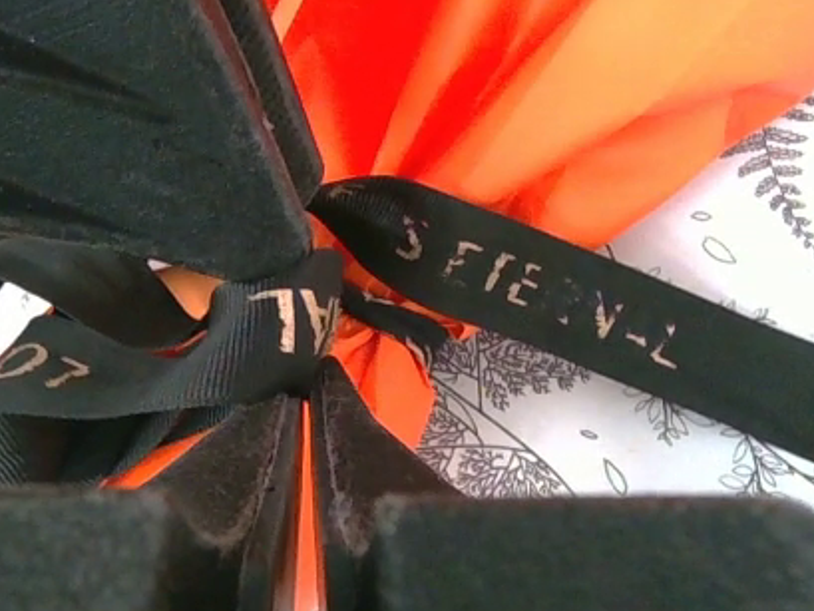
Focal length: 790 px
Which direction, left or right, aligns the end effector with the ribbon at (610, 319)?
Right
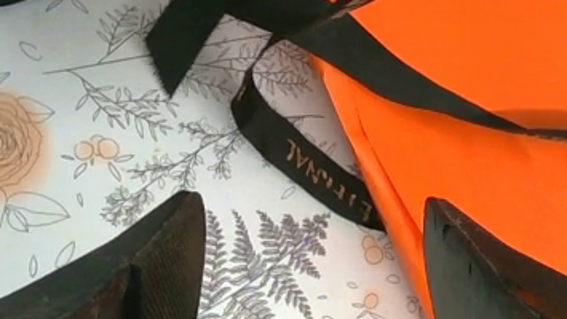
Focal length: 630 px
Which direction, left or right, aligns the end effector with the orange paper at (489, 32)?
Right
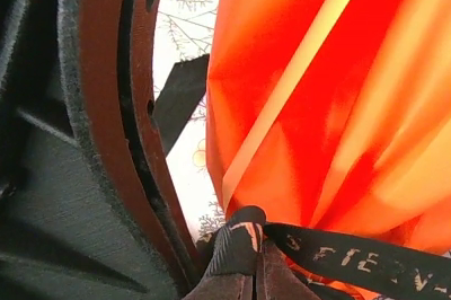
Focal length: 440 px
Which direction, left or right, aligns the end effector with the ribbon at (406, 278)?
Right
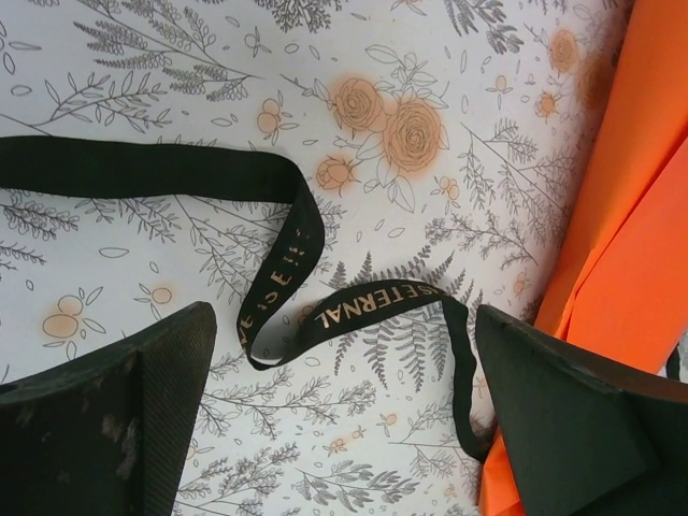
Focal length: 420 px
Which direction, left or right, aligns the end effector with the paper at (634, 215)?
Right
